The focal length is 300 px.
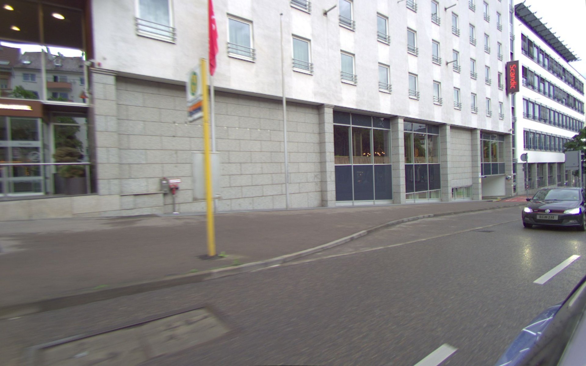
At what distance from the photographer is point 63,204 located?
28.0ft

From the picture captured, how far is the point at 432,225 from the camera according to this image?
10.8 metres

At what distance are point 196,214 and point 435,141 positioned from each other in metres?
20.2

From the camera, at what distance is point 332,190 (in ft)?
49.6

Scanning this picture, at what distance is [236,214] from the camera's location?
10046 mm

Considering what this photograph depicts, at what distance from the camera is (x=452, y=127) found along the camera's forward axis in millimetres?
24144

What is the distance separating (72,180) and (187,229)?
4563 millimetres

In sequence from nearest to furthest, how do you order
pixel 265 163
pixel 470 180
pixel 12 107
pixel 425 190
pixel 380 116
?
1. pixel 12 107
2. pixel 265 163
3. pixel 380 116
4. pixel 425 190
5. pixel 470 180

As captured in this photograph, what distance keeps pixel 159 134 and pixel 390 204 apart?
11.9 metres

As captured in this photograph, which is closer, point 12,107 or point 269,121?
point 12,107

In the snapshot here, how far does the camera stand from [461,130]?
25094mm

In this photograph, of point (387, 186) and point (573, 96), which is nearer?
point (387, 186)

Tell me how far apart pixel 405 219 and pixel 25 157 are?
13.4 m

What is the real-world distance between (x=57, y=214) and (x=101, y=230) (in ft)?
8.77

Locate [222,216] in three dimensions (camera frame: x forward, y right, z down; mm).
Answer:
(9579, -2104, 1121)

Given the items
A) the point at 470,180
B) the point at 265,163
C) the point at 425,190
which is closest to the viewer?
the point at 265,163

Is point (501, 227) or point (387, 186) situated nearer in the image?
point (501, 227)

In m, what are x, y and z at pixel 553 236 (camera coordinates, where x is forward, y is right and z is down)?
(8.65, 7.54, 1.57)

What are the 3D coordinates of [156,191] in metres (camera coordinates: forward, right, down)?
(10.12, -4.43, 0.37)

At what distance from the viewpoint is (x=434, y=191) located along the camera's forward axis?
23000mm

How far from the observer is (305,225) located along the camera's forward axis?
8866mm

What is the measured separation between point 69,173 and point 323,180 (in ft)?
33.8

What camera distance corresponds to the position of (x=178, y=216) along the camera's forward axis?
904 centimetres
